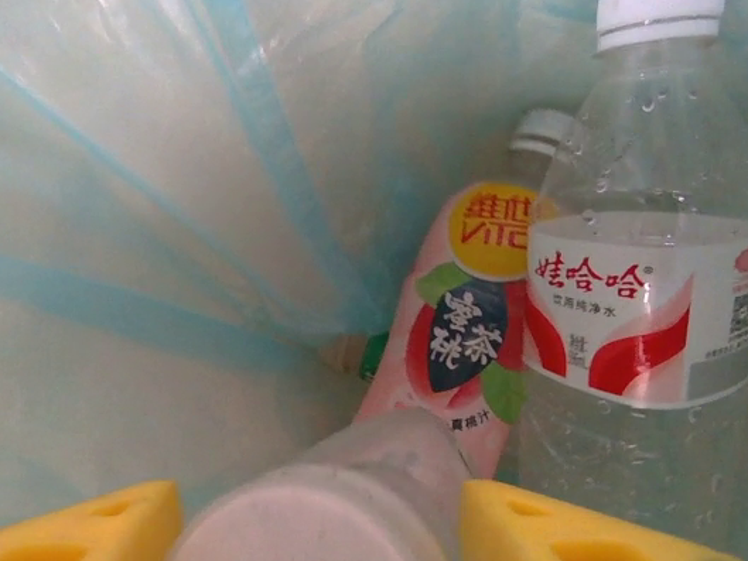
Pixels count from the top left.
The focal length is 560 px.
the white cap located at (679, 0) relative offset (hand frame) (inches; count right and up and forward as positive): (+4, +3, +4)
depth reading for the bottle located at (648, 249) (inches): 6
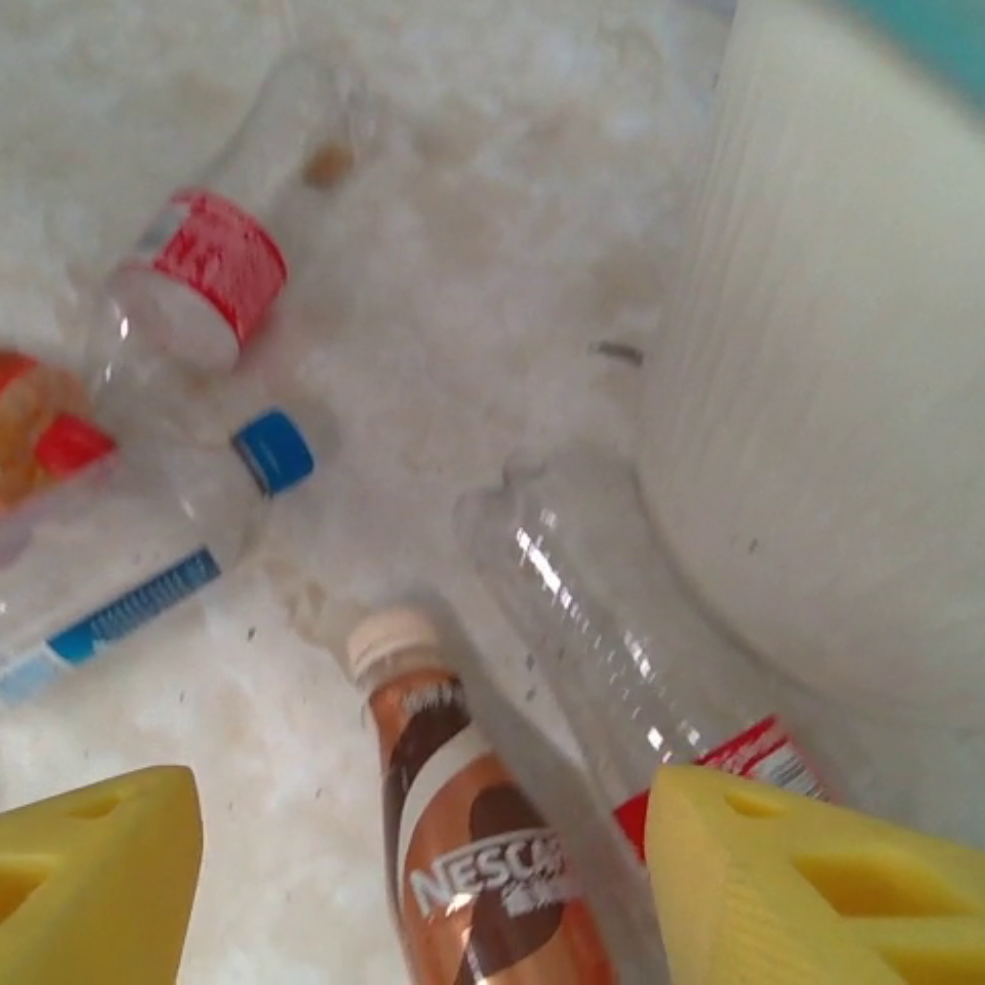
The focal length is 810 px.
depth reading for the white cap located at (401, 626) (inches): 11
